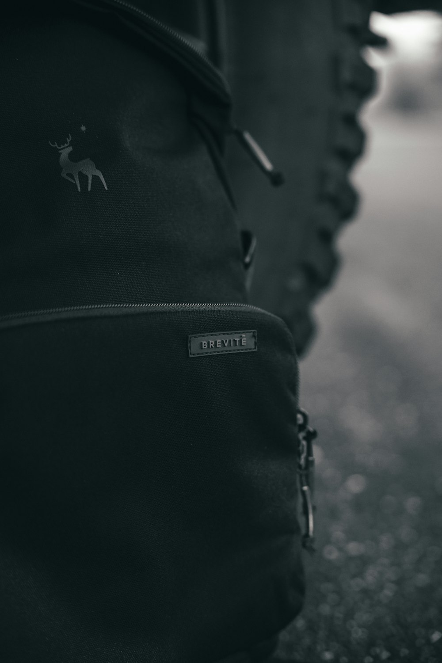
Judging from the image, the leather brand label is about 4 centimeters long.
The distance of the leather brand label located at (222, 343) from the deer logo located at (76, 165) is about 13 centimeters.
Judging from the image, the deer logo is about 4 centimeters long.
In camera coordinates, the deer logo has a depth of 55 centimeters.
The estimate for the length of the zipper pull cord located at (258, 156) is 5 centimeters.
